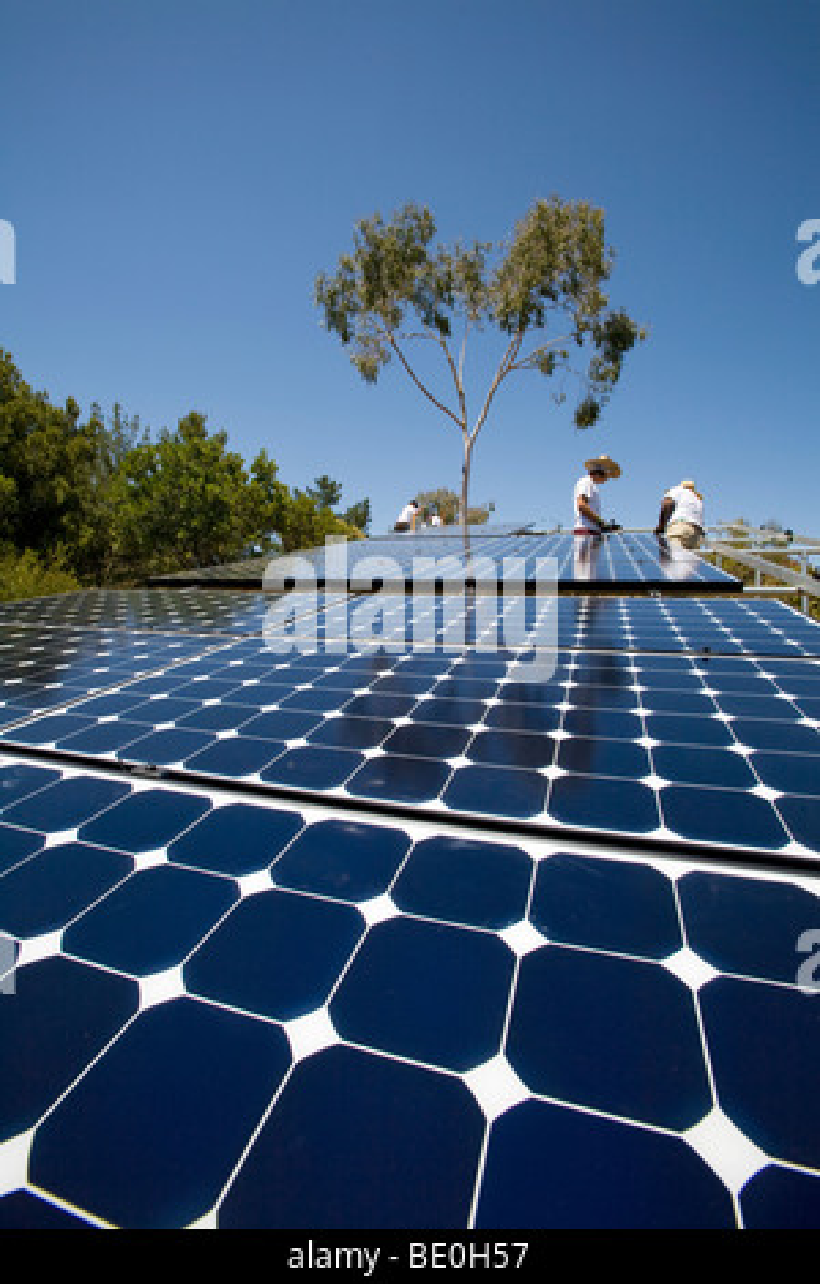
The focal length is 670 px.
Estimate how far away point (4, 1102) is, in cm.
35.5
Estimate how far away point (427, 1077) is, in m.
0.356
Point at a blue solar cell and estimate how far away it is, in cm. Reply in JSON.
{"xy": [594, 1176], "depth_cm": 33.6}
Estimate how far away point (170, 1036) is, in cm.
37.0
